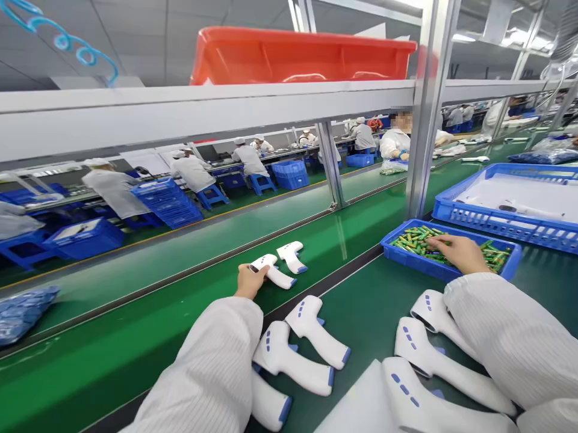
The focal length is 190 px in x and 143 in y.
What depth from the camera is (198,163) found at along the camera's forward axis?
3.359m

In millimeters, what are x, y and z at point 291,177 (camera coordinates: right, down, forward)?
(78, -1008, 3725)

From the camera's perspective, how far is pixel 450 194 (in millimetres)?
623

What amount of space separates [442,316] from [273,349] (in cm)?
30.5

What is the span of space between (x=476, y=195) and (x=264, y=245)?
0.841 metres

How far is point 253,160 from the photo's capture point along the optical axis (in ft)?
12.242

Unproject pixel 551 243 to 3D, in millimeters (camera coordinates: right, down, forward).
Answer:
(668, 93, 373)

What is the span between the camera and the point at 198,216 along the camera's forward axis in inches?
145.77

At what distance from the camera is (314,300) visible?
0.397m

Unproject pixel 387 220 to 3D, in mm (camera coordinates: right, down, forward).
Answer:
(424, 26, 750)

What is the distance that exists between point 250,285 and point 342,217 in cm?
57.3

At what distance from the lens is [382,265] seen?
1.564 feet

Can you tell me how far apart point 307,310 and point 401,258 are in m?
0.277

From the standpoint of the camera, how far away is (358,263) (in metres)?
0.493

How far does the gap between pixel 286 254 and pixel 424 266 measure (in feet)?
1.232

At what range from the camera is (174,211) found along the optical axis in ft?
11.226

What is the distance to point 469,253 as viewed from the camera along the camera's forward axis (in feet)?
0.978
